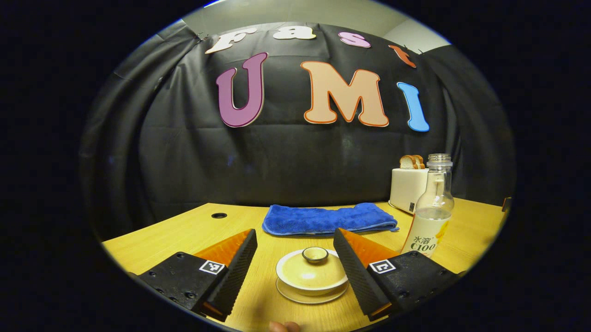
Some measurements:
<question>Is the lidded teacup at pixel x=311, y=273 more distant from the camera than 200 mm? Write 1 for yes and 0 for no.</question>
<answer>0</answer>
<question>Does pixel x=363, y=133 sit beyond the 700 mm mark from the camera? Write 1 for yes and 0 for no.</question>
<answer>0</answer>
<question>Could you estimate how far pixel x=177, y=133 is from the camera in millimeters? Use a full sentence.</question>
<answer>The range from the camera to pixel x=177, y=133 is 450 mm.</answer>
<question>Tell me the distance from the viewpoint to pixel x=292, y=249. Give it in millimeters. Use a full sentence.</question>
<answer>The depth of pixel x=292, y=249 is 255 mm.</answer>
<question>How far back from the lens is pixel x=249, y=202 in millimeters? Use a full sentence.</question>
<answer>The scene depth at pixel x=249, y=202 is 554 mm.</answer>
